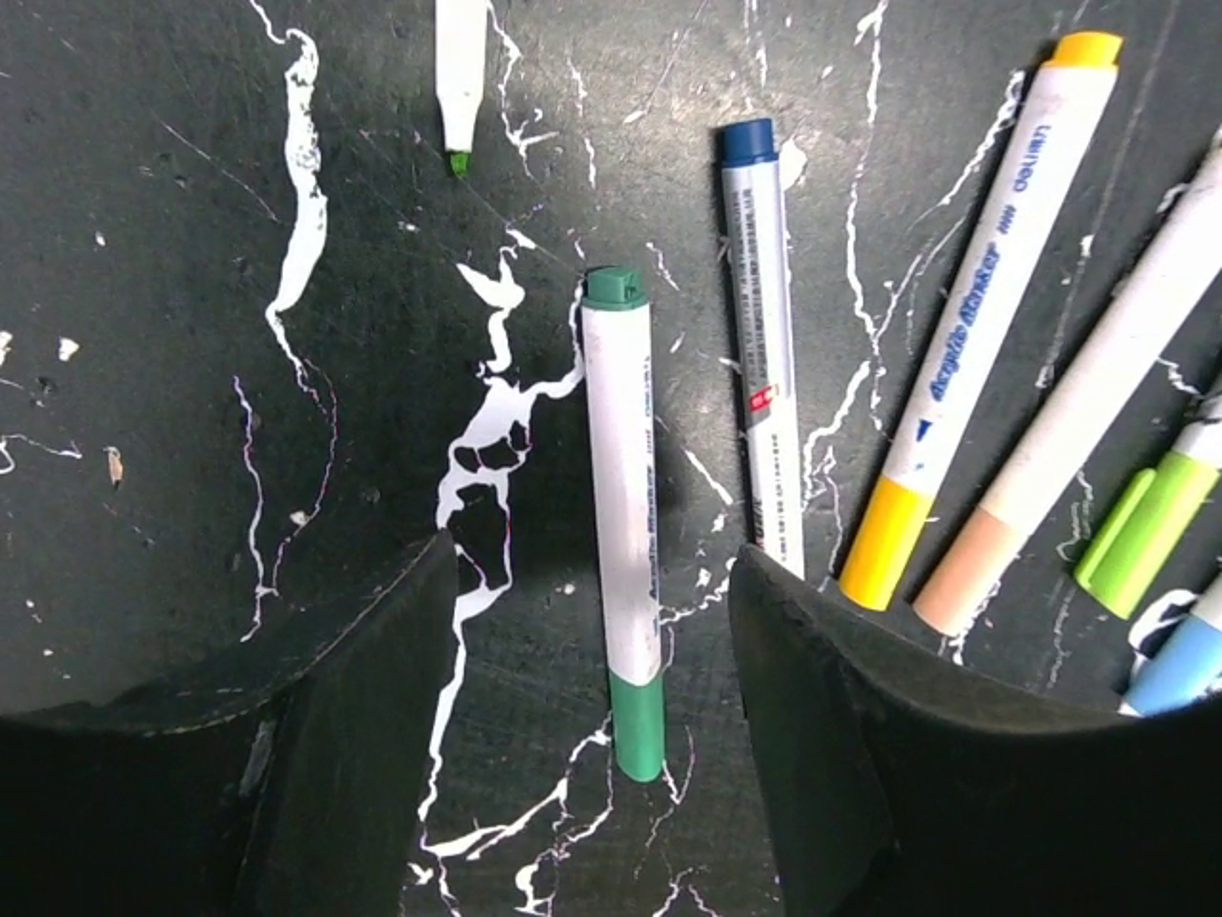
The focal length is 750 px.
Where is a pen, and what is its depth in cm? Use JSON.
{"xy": [1072, 90], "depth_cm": 13.7}
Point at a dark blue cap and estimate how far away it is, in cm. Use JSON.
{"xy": [749, 138], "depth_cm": 13.4}
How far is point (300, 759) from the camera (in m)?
0.07
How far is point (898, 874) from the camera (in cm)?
6.8
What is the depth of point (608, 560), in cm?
16.3
